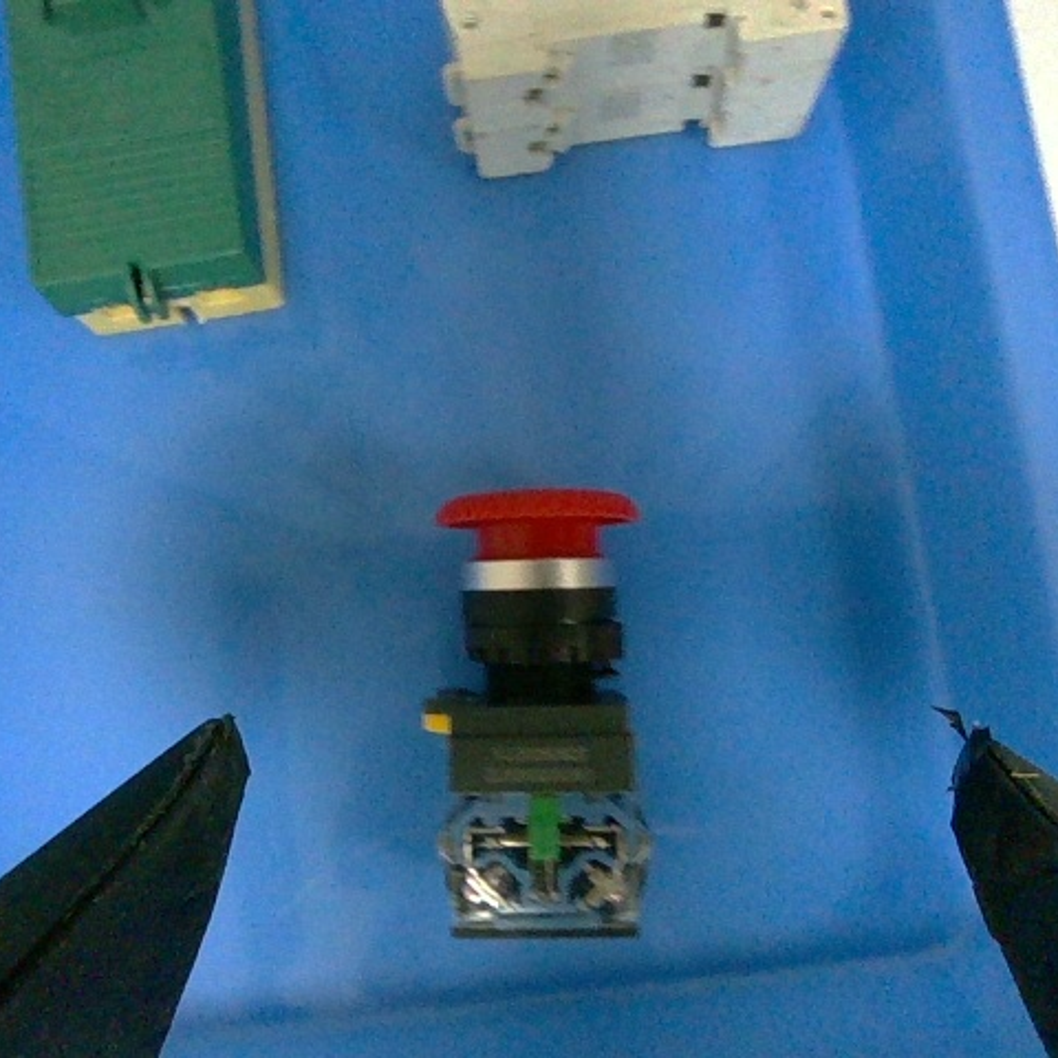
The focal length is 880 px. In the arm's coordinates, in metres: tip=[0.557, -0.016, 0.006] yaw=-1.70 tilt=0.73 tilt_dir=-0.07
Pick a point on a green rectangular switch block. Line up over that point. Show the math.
Green rectangular switch block: at (146, 157)
Going straight down, the gripper lands at: (569, 726)
Gap right in the image ~ -0.082 m
Gap up in the image ~ 0.106 m
Image right, in the arm's axes = (cos(yaw), sin(yaw)) = (cos(-1.70), sin(-1.70)) = (-0.129, -0.992)
Image up, in the arm's axes = (-sin(yaw), cos(yaw)) = (0.992, -0.129)
Move = gap right * image right + gap up * image up = -0.082 * (-0.129, -0.992) + 0.106 * (0.992, -0.129) = (0.116, 0.068) m
New position = tip + move = (0.557, -0.016) + (0.116, 0.068) = (0.673, 0.052) m
Distance to move = sqrt(0.116**2 + 0.068**2) = 0.134 m
Already lined up (within 0.02 m)? 0.134 >= 0.02, so no
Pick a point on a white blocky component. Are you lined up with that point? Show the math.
White blocky component: at (638, 78)
Going straight down, the gripper lands at: (569, 726)
Gap right in the image ~ 0.014 m
Gap up in the image ~ 0.127 m
Image right, in the arm's axes = (cos(yaw), sin(yaw)) = (cos(-1.70), sin(-1.70)) = (-0.129, -0.992)
Image up, in the arm's axes = (-sin(yaw), cos(yaw)) = (0.992, -0.129)
Move = gap right * image right + gap up * image up = 0.014 * (-0.129, -0.992) + 0.127 * (0.992, -0.129) = (0.124, -0.030) m
New position = tip + move = (0.557, -0.016) + (0.124, -0.030) = (0.681, -0.046) m
Distance to move = sqrt(0.124**2 + (-0.030)**2) = 0.128 m
Lined up (within 0.02 m)? 0.128 >= 0.02, so no
